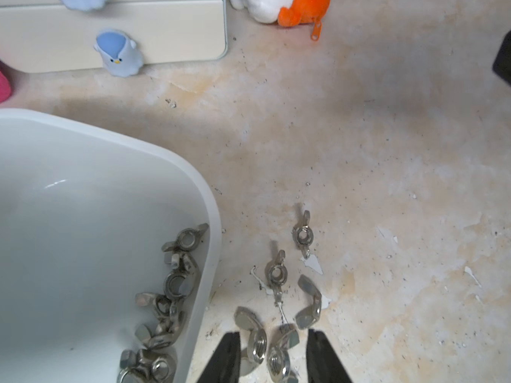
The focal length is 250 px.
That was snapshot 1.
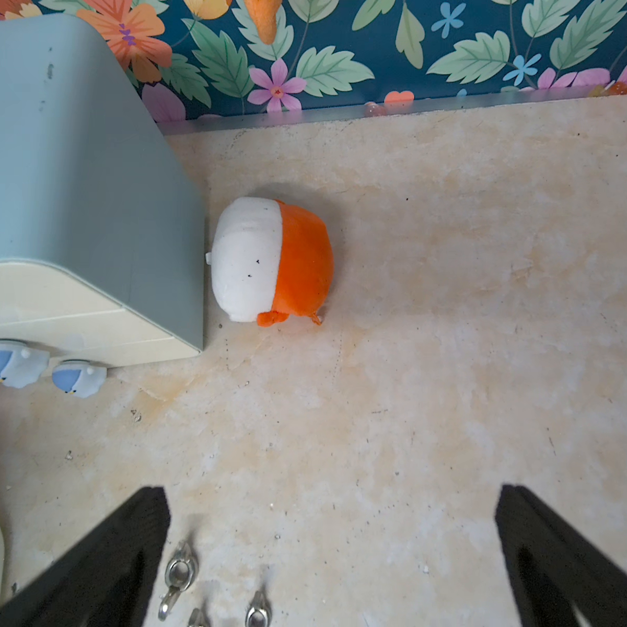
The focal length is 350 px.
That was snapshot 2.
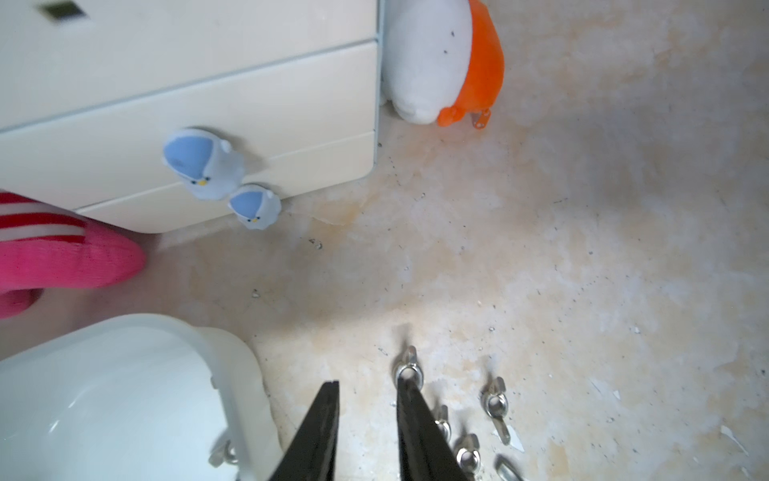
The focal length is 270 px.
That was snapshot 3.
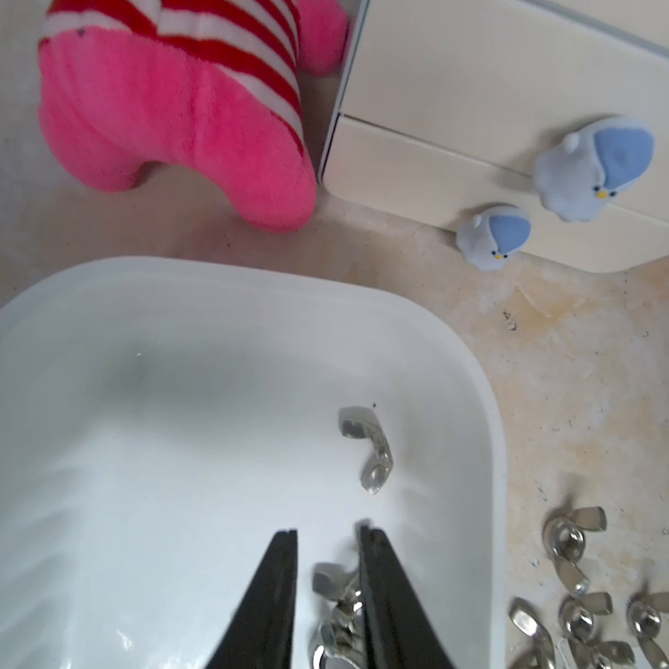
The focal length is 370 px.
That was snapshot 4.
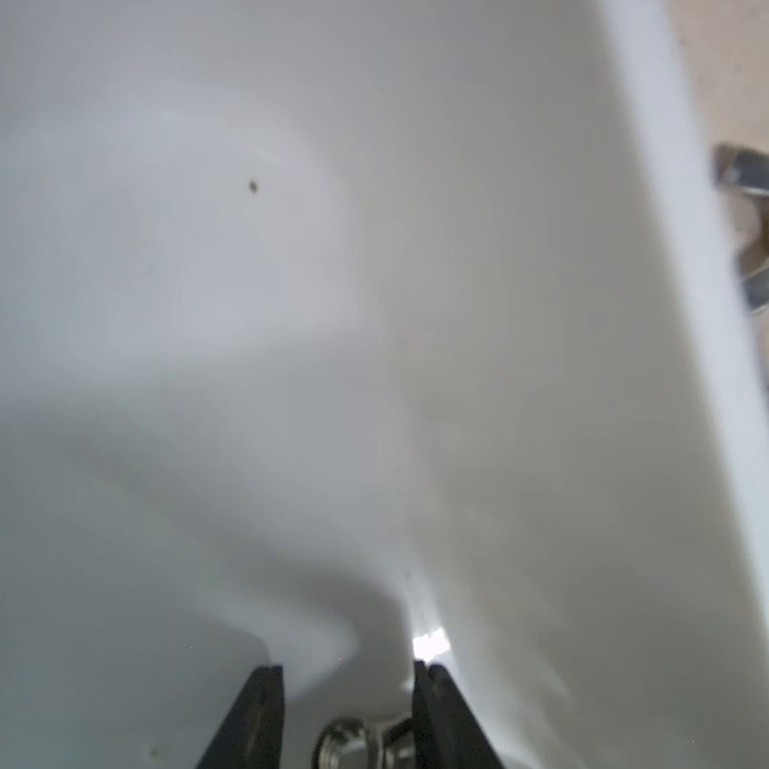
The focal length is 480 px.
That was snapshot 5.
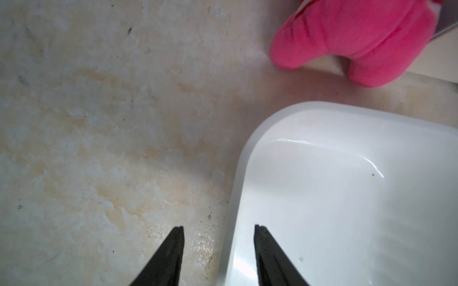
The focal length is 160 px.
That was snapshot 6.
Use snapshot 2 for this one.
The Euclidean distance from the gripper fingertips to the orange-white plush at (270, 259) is 173 millimeters.
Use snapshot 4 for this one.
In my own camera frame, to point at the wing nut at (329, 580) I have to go down.
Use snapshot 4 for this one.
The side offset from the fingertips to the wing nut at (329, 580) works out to 4 millimeters to the left.
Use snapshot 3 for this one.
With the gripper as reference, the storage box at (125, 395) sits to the left.
